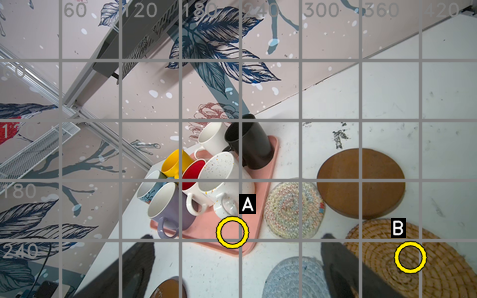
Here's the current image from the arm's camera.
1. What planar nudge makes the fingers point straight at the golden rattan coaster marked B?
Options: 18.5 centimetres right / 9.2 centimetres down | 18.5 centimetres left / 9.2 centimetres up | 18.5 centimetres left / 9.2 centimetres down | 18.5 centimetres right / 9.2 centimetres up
18.5 centimetres right / 9.2 centimetres down
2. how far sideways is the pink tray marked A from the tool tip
0.7 centimetres left
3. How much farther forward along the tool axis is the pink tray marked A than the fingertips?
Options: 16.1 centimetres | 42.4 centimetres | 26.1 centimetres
16.1 centimetres
